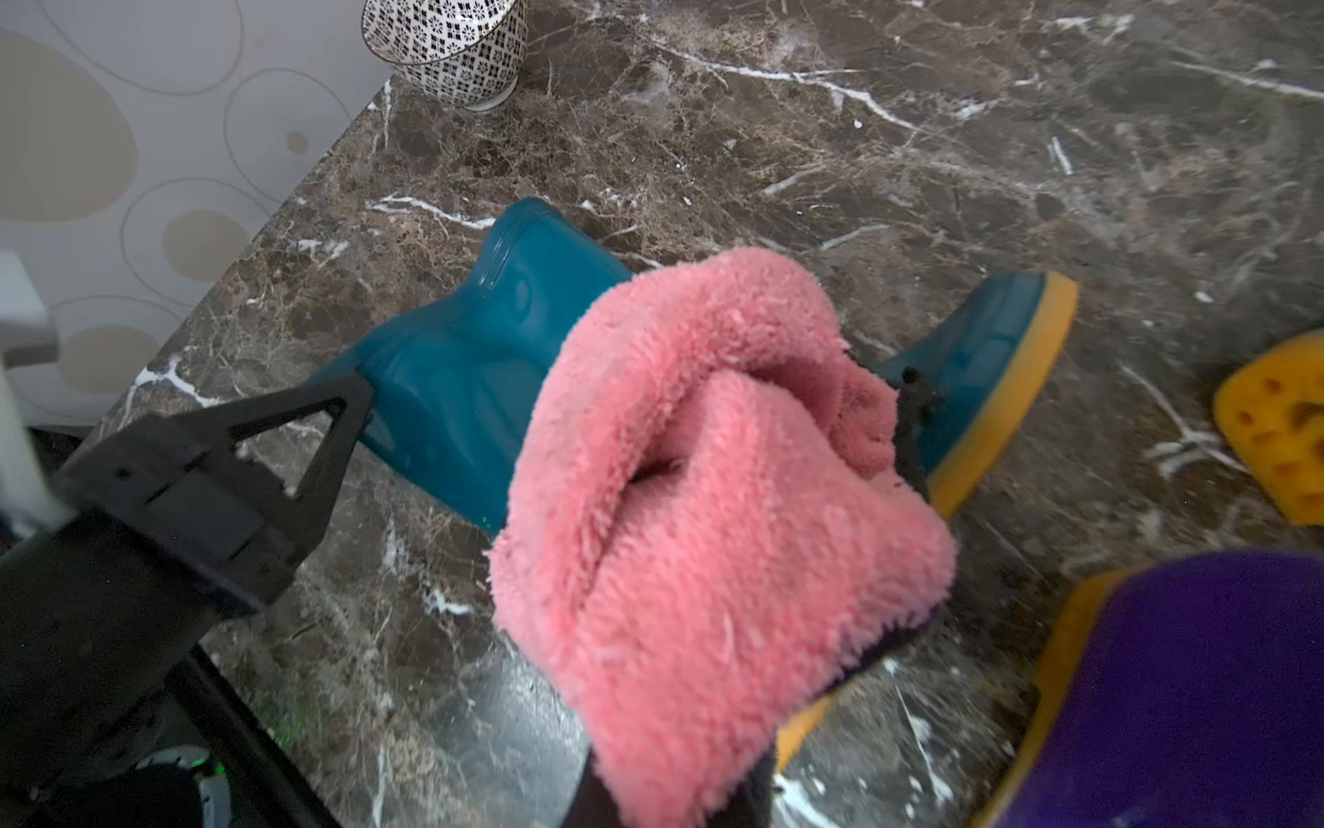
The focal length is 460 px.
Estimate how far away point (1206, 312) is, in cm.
24.2
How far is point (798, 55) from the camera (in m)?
0.328
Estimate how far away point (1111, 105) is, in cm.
28.2
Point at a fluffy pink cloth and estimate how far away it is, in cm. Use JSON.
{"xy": [719, 544], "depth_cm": 6.5}
